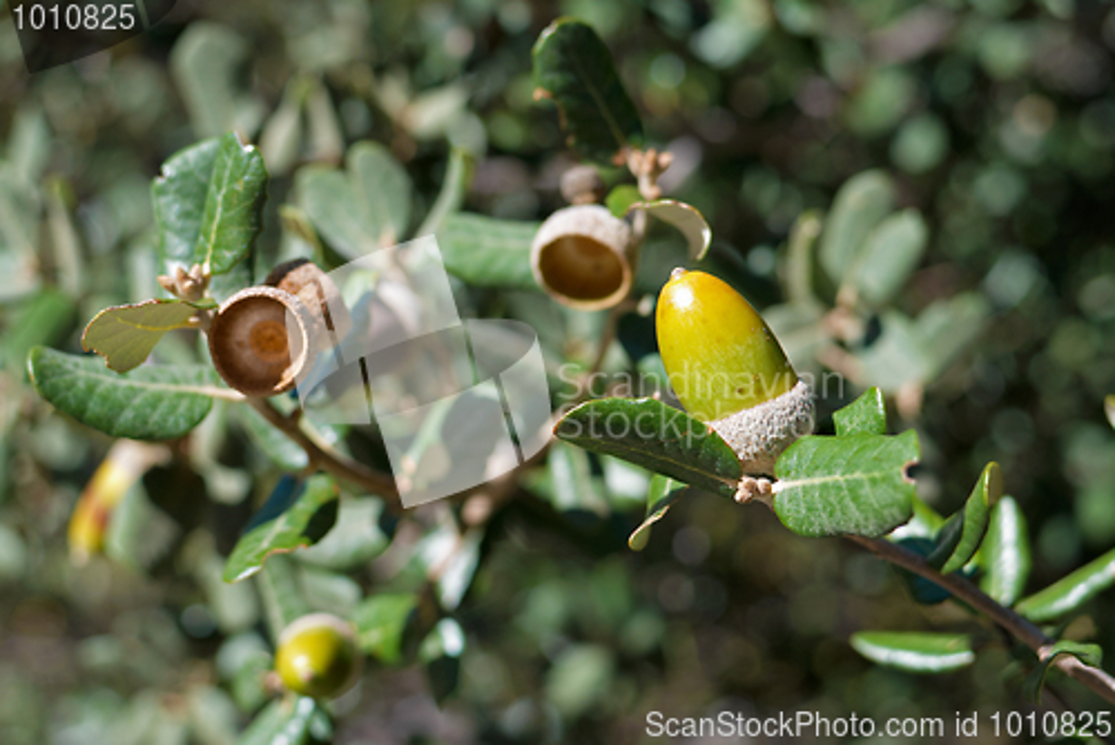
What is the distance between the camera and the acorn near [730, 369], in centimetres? Estimated at 11.7 centimetres.
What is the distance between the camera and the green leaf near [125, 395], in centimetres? Estimated at 13.0 centimetres.
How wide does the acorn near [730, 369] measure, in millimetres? Somewhere near 12 millimetres.
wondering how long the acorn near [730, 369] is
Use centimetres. I'd say 2.3 centimetres.
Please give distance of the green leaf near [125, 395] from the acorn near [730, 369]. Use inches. Around 2.8 inches, point to point.
